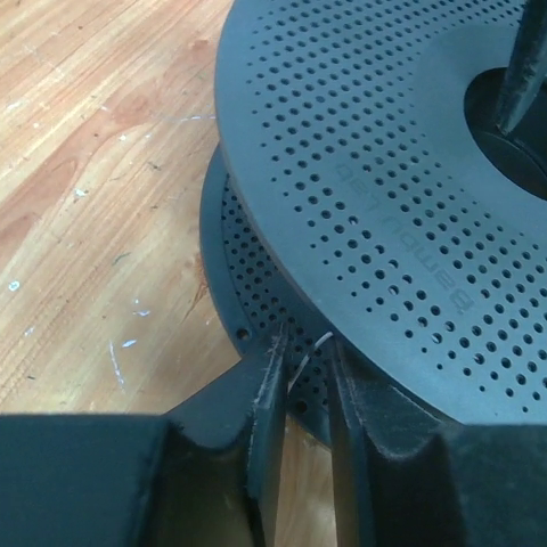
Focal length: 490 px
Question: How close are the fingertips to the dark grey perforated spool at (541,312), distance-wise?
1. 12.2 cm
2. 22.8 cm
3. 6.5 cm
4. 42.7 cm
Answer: 3

